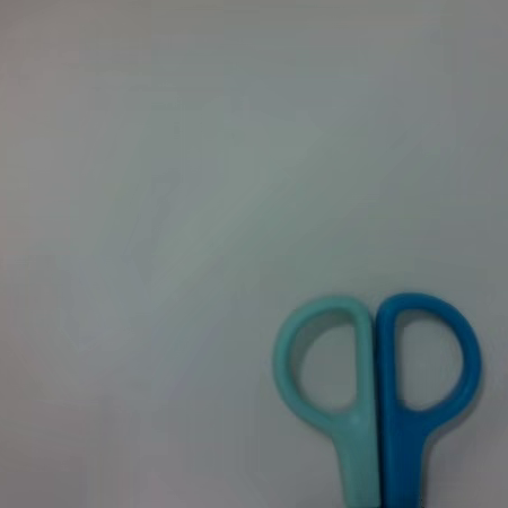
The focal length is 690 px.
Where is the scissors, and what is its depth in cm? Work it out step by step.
Position in the image: (377, 435)
Opposite edges: (283, 400), (471, 400)
Size in the image = 471 - 283 = 188 px
True size ~ 4.8 cm
Depth = focal length * true size / size in the image = 690 * 4.8 / 188 = 17.6 cm
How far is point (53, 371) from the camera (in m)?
0.19
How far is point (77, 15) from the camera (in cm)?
19.9
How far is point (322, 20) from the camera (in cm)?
19.3
